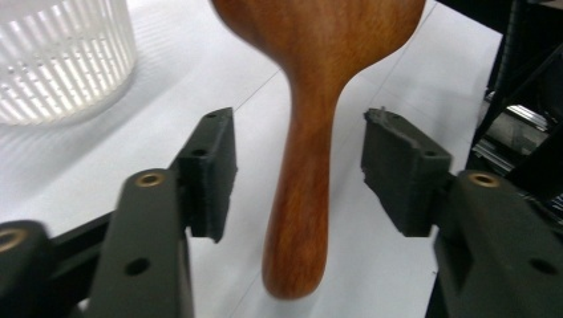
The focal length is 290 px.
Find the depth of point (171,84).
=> around 9.7 in
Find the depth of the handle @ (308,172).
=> around 4.6 in
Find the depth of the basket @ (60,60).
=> around 6.6 in
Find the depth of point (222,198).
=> around 3.7 in
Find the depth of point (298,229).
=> around 4.7 in
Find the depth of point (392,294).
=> around 7.7 in
